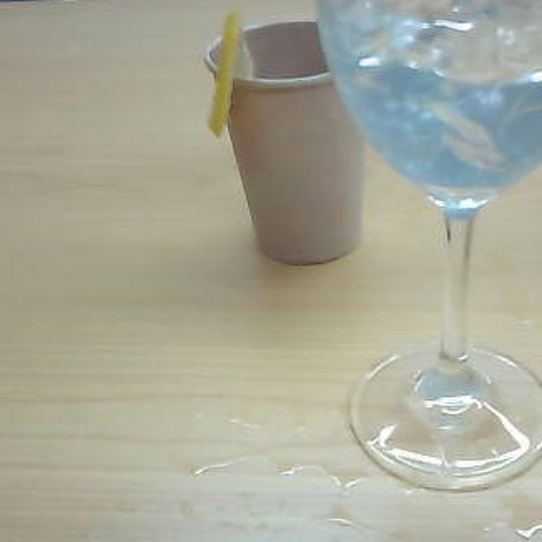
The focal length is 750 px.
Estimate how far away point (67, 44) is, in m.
0.640
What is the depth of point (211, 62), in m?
0.314
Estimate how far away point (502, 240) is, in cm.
36.7
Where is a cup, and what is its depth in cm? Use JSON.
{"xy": [293, 135], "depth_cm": 31.2}
